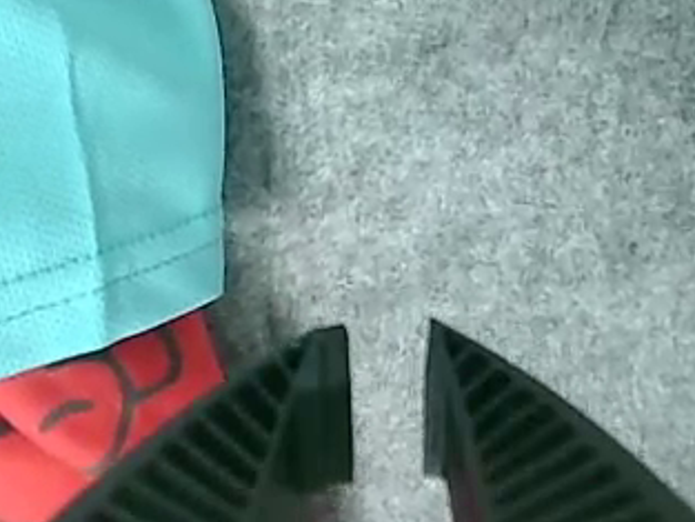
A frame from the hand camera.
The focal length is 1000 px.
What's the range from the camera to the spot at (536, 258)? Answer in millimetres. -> Estimated at 239 mm.
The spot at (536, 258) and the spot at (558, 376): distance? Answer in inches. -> About 1.2 in.
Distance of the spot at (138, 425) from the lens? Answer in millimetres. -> It's about 207 mm away.
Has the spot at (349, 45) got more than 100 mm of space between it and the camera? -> Yes
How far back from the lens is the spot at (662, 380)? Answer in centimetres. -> 24.2 cm.
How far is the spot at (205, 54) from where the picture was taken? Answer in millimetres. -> About 217 mm from the camera.
